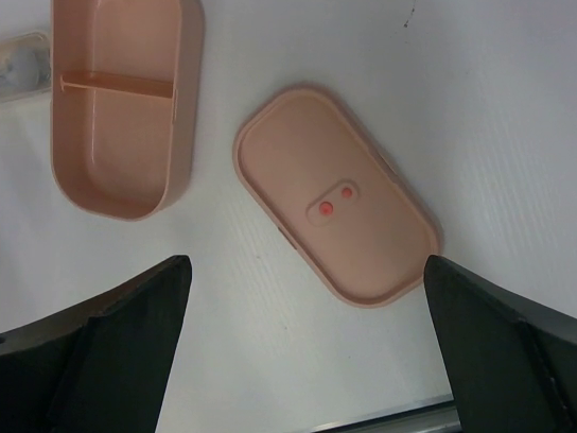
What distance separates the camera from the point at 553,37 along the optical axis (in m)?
0.27

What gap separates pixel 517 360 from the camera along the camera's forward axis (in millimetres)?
83

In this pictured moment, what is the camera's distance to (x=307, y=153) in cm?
32.3

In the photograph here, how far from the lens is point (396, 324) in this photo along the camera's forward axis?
344 mm

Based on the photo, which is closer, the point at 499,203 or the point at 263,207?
the point at 499,203

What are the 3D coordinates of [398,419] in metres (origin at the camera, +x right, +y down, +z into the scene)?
(0.099, 0.183, 0.369)

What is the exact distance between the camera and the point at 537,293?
311 mm

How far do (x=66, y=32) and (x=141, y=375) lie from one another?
0.31m

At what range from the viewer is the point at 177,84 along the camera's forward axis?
29.8cm

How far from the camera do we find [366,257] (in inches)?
13.08

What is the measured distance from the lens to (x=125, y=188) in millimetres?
366

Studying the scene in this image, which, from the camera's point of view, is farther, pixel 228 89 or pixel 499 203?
pixel 228 89

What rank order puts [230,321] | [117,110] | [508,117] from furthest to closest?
[230,321] → [117,110] → [508,117]

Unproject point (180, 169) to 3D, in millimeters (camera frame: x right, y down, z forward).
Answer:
(-85, -37, 333)

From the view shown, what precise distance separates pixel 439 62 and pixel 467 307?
0.23 metres

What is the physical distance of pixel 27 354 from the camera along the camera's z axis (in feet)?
0.23

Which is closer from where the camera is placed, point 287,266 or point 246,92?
point 246,92

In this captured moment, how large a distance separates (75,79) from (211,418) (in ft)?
1.08

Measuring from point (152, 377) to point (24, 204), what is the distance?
0.36 metres

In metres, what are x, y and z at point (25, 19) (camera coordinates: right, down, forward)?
(-0.219, -0.164, 0.352)

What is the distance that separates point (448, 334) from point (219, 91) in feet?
0.88

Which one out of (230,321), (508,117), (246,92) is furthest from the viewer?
(230,321)

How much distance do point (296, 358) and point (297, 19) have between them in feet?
0.92
